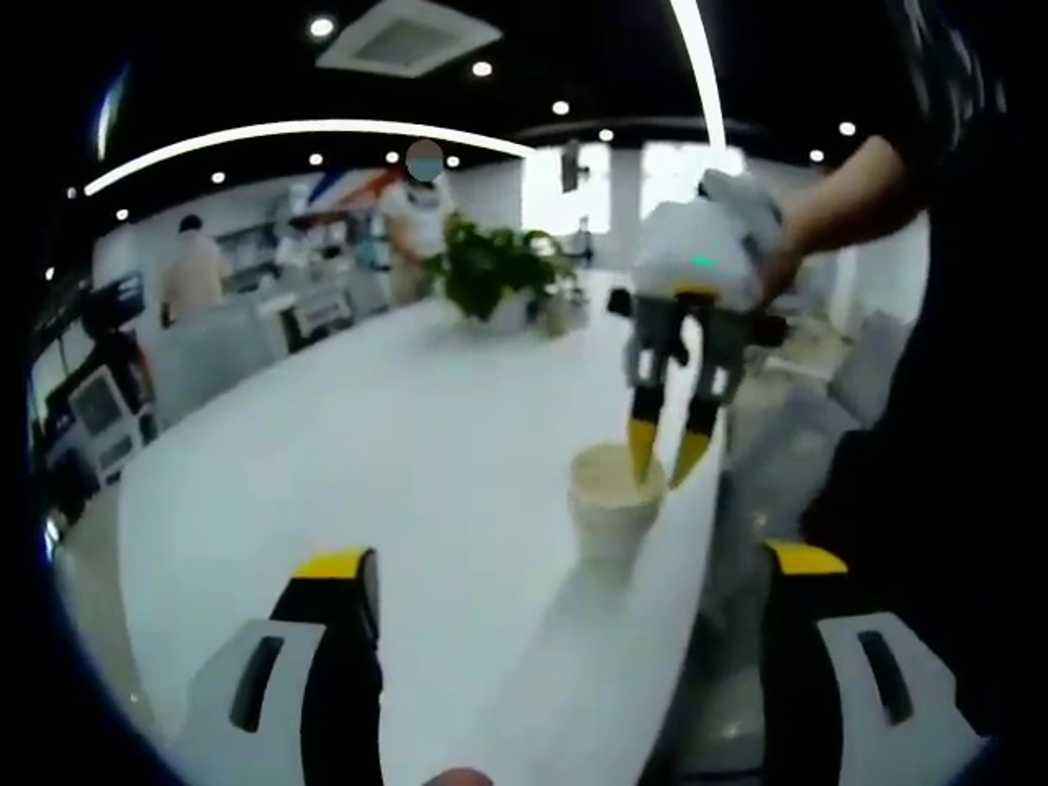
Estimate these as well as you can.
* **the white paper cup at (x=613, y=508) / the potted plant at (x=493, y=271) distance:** 679 millimeters.
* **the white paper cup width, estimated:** 65 millimeters.
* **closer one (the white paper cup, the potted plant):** The white paper cup.
